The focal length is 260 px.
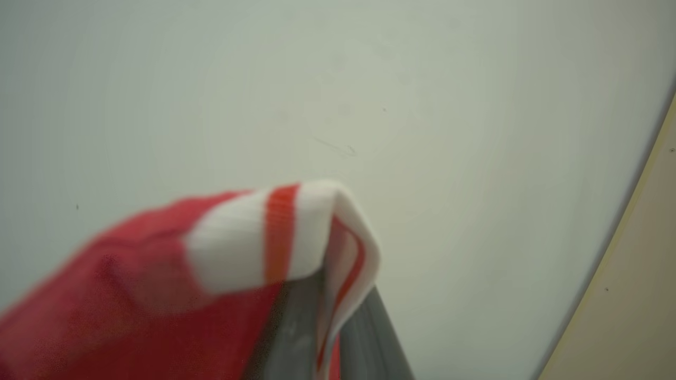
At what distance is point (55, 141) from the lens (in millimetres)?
406

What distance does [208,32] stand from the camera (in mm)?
419

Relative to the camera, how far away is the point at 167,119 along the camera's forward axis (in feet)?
1.46
